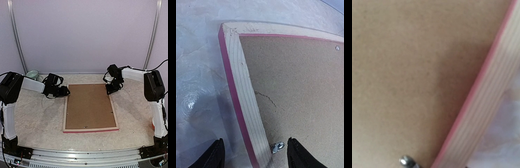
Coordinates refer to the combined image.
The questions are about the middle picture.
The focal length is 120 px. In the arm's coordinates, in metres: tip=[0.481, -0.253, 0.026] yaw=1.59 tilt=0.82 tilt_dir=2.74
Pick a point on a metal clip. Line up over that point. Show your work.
Metal clip: at (277, 147)
Where the gripper would land: (255, 145)
Error right in the picture ≈ 0.024 m
Error up in the picture ≈ -0.005 m
Picture right, in the arm's axes = (cos(yaw), sin(yaw)) = (cos(1.59), sin(1.59)) = (-0.019, 1.000)
Picture up, in the arm's axes = (-sin(yaw), cos(yaw)) = (-1.000, -0.019)
Move = error right · picture right + error up · picture up = 0.024 · (-0.019, 1.000) + (-0.005) · (-1.000, -0.019) = (0.005, 0.024) m
Goal = tip + move = (0.481, -0.253) + (0.005, 0.024) = (0.486, -0.229) m
Length of the move = √(0.005² + 0.024²) = 0.025 m
Lined up before the move (within 0.02 m)? 0.025 ≥ 0.02, so no
